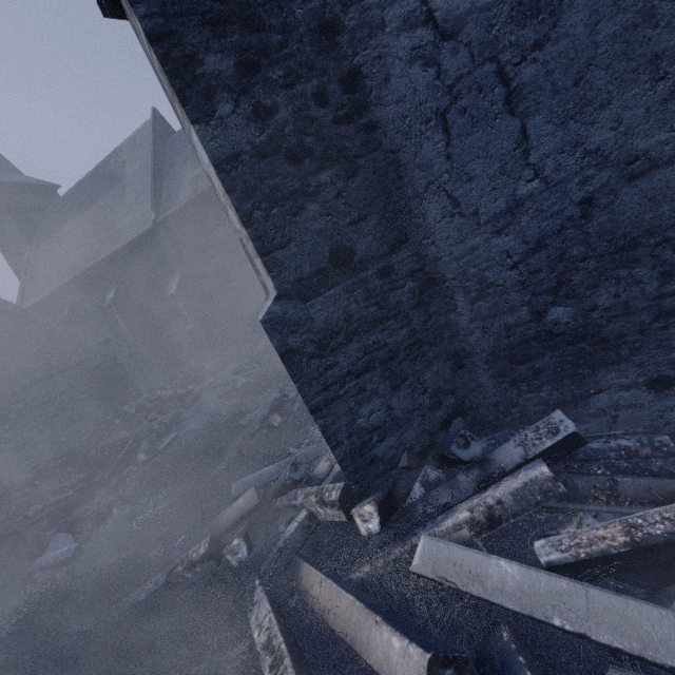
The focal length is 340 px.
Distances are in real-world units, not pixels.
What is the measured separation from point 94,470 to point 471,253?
8.84 meters

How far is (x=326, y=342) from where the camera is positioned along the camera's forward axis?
262 centimetres

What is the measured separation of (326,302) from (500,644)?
2.18 meters

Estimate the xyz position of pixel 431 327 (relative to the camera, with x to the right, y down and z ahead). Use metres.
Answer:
(0.81, -0.09, 2.88)

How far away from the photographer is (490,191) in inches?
98.0

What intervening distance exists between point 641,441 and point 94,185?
2679 cm

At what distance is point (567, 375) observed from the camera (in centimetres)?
279

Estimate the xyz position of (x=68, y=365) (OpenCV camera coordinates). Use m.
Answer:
(-10.46, 1.08, 13.10)

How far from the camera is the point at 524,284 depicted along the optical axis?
8.68 feet

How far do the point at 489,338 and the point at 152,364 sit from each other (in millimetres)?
19514

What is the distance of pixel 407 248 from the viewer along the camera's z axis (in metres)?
2.81

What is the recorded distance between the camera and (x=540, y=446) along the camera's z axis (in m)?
2.55

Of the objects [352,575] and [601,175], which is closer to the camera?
[601,175]

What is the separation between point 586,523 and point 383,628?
1.39m

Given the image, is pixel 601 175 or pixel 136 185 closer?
pixel 601 175

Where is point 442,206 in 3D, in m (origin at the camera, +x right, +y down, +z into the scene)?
(0.81, -1.02, 2.61)

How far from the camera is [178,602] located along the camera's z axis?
2998mm

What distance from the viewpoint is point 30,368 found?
12062 millimetres

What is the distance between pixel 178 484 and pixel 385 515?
13.1ft

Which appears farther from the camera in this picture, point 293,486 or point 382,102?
point 293,486

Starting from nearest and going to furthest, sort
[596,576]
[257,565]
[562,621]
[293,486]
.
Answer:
1. [562,621]
2. [596,576]
3. [257,565]
4. [293,486]

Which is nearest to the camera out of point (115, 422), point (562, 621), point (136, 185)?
point (562, 621)

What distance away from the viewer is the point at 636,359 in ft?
8.52
